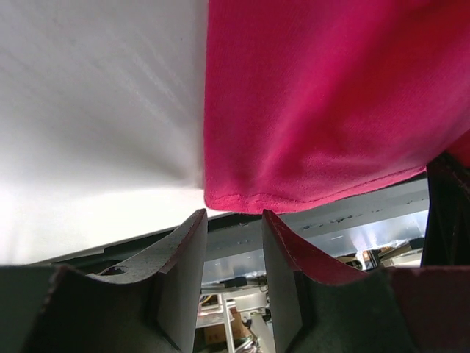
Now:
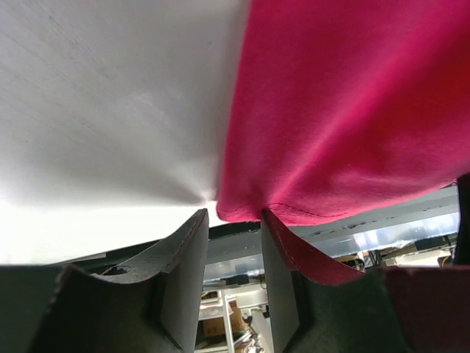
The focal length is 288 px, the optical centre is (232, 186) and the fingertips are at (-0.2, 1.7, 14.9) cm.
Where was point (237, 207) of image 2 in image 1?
[222, 195]
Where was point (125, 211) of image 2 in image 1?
[122, 197]
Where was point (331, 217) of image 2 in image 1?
[309, 202]
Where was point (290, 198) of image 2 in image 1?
[270, 186]
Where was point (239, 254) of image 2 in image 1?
[232, 250]
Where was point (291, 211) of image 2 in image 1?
[272, 199]
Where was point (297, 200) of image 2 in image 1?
[276, 186]
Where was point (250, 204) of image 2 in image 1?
[235, 193]
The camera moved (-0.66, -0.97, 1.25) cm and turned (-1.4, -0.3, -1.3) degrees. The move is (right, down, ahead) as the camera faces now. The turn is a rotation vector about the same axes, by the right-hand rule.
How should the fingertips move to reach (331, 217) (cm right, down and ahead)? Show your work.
Same point in image 1: (309, 202)
Lens distortion: small
With the camera's turn undone = (309, 202) rotated by (1.4, 0.3, 1.3) degrees = (310, 197)
Shift in x = 310 - 331 = -21 px
Pixels from centre = 310 - 232 = 78 px
Depth = (focal length * move right - pixels from centre * move ahead) / shift = (288 * (-0.66) - 78 * 1.25) / (-21) = (-190.08 - 97.5) / (-21) = -287.58 / (-21) = 13.7 cm
Right of the camera = (x - centre x) * depth / focal length = (331 - 232) * 13.7 / 288 = 4.7 cm
Down from the camera = (y - centre y) * depth / focal length = (217 - 186) * 13.7 / 288 = 1.5 cm
From the fingertips = (right, down, depth) - fingertips = (4.7, 1.5, 13.7) - (-0.2, 1.7, 14.9) = (4.9, -0.2, -1.2) cm
Would the fingertips close on that exact spot? maybe
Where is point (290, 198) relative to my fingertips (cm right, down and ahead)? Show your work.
Same point in image 1: (270, 186)
Lens distortion: small
With the camera's turn undone = (270, 186) rotated by (1.4, 0.3, 1.3) degrees = (272, 180)
Shift in x = 272 - 290 = -18 px
Pixels from centre = 272 - 232 = 40 px
Depth = (focal length * move right - pixels from centre * move ahead) / shift = (288 * (-0.66) - 40 * 1.25) / (-18) = (-190.08 - 50) / (-18) = -240.08 / (-18) = 13.3 cm
Right of the camera = (x - centre x) * depth / focal length = (290 - 232) * 13.3 / 288 = 2.7 cm
Down from the camera = (y - centre y) * depth / focal length = (198 - 186) * 13.3 / 288 = 0.6 cm
From the fingertips = (right, down, depth) - fingertips = (2.7, 0.6, 13.3) - (-0.2, 1.7, 14.9) = (2.9, -1.1, -1.6) cm
Would the fingertips close on that exact spot? no
